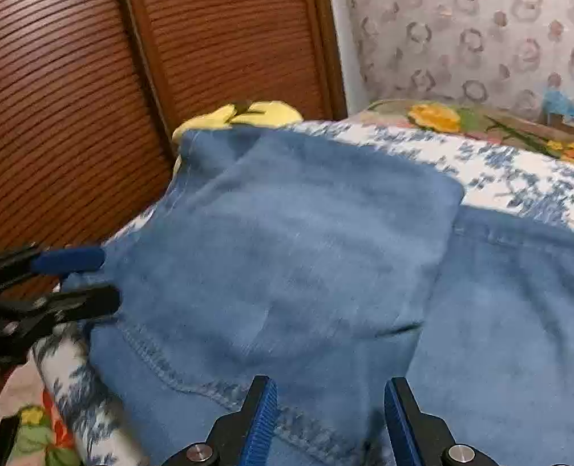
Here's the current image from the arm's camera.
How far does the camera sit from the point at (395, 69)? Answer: 1.959 metres
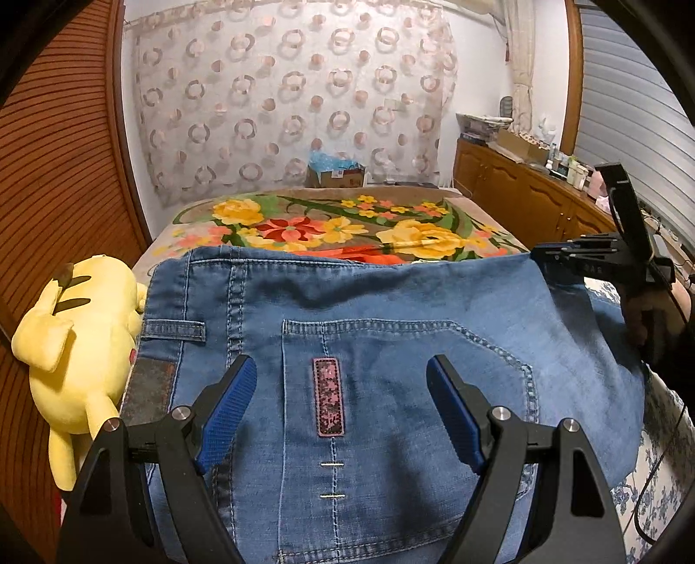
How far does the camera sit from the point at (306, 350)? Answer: 0.166 metres
